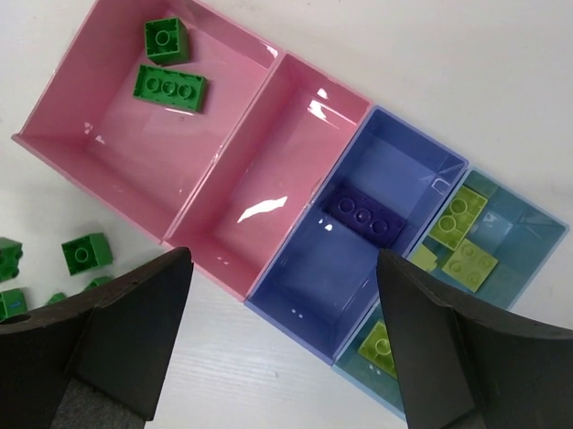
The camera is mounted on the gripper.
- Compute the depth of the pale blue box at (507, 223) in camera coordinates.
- About 288 millimetres.
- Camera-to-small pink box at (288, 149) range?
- 322 millimetres, roughly.
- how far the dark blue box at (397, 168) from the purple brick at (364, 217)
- 51 millimetres or so.
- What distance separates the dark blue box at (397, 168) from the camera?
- That's 306 millimetres.
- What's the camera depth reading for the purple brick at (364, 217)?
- The purple brick at (364, 217) sits about 303 millimetres away.
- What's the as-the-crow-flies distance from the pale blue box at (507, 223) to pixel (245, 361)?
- They're about 257 millimetres apart.
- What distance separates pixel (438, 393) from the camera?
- That's 83 millimetres.
